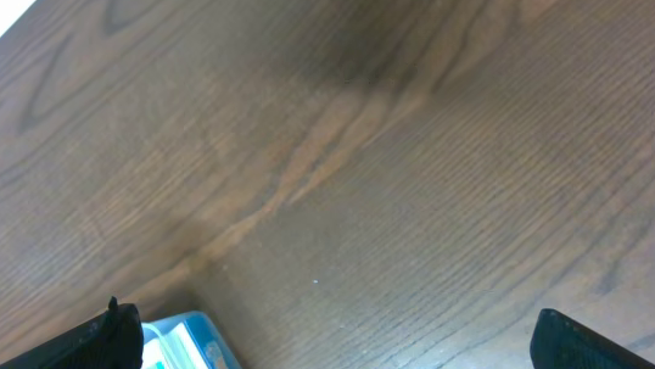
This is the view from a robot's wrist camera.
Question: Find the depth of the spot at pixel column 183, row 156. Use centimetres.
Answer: approximately 35.4 cm

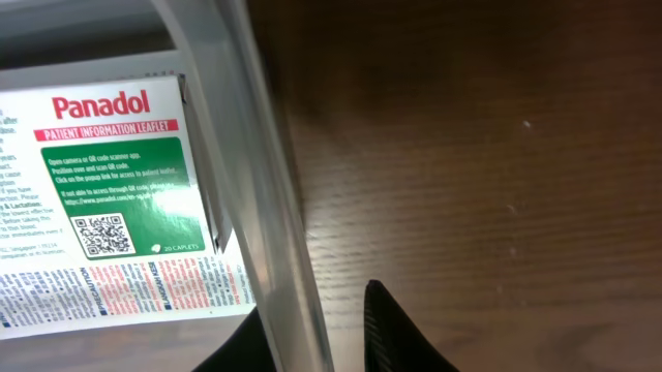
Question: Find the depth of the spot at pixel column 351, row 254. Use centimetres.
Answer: approximately 16.4 cm

